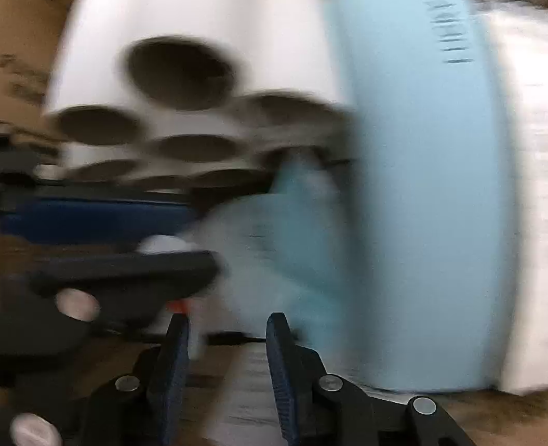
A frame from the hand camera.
Prompt: In this picture, how far from the camera is the point at x=492, y=258?
Options: 9.3 cm | 4.4 cm | 1.0 cm | 2.1 cm
Response: 9.3 cm

Prompt: Checking: how far is the point at x=438, y=86 from the point at x=435, y=102 in centimetres?
Response: 0.7 cm

Prompt: What's the range from the camera to the point at x=449, y=110?
Options: 9.4 cm | 36.1 cm | 18.4 cm
Response: 9.4 cm

Prompt: I need to know if the point at x=412, y=57 is closer than 20 cm to the camera.
Options: Yes | No
Response: Yes

Prompt: From the camera, how far is the point at x=435, y=102?
Options: 9.6 cm | 13.5 cm
Response: 9.6 cm

Prompt: From this vantage point, how far off is the point at x=438, y=86?
Options: 6.1 cm | 9.4 cm
Response: 9.4 cm

Prompt: Distance from the point at x=492, y=258 to the point at x=429, y=79?
Options: 6.4 cm | 2.9 cm | 14.0 cm | 1.4 cm
Response: 6.4 cm

